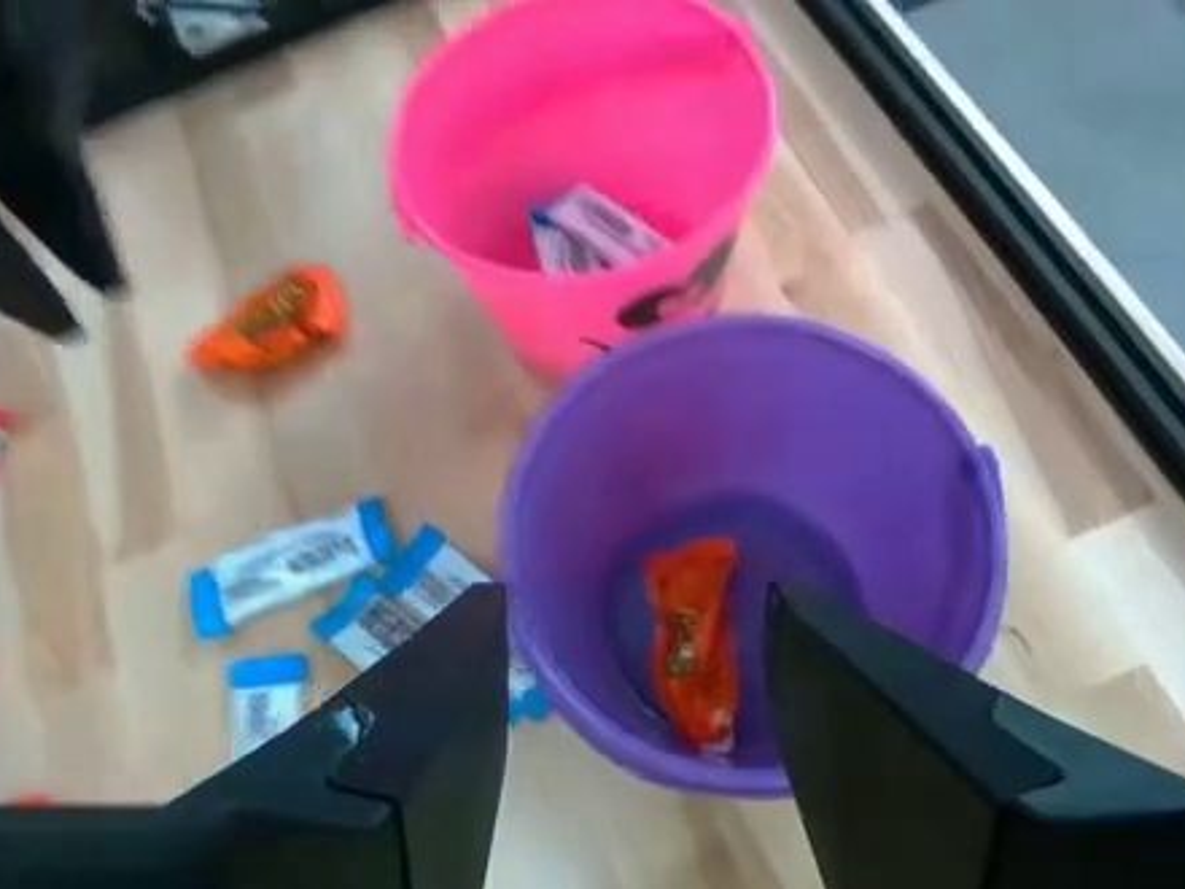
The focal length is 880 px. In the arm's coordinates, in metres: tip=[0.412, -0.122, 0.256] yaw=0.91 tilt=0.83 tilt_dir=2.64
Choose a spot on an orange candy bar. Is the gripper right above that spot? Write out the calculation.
Orange candy bar: at (289, 319)
Where the gripper would land: (702, 784)
Error right in the image ≈ -0.192 m
Error up in the image ≈ 0.232 m
Image right, in the arm's axes = (cos(yaw), sin(yaw)) = (cos(0.91), sin(0.91)) = (0.614, 0.790)
Image up, in the arm's axes = (-sin(yaw), cos(yaw)) = (-0.790, 0.614)
Move = error right * image right + error up * image up = -0.192 * (0.614, 0.790) + 0.232 * (-0.790, 0.614) = (-0.301, -0.009) m
New position = tip + move = (0.412, -0.122) + (-0.301, -0.009) = (0.111, -0.131) m
Length of the move = sqrt((-0.301)^2 + (-0.009)^2) = 0.301 m
Lined up (within 0.02 m)? 0.301 >= 0.02, so no
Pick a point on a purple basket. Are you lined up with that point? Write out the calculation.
Purple basket: at (750, 429)
Where the gripper would land: (702, 784)
Error right in the image ≈ 0.024 m
Error up in the image ≈ 0.134 m
Image right, in the arm's axes = (cos(yaw), sin(yaw)) = (cos(0.91), sin(0.91)) = (0.614, 0.790)
Image up, in the arm's axes = (-sin(yaw), cos(yaw)) = (-0.790, 0.614)
Move = error right * image right + error up * image up = 0.024 * (0.614, 0.790) + 0.134 * (-0.790, 0.614) = (-0.091, 0.101) m
New position = tip + move = (0.412, -0.122) + (-0.091, 0.101) = (0.321, -0.021) m
Length of the move = sqrt((-0.091)^2 + 0.101^2) = 0.136 m
Lined up (within 0.02 m)? 0.136 >= 0.02, so no
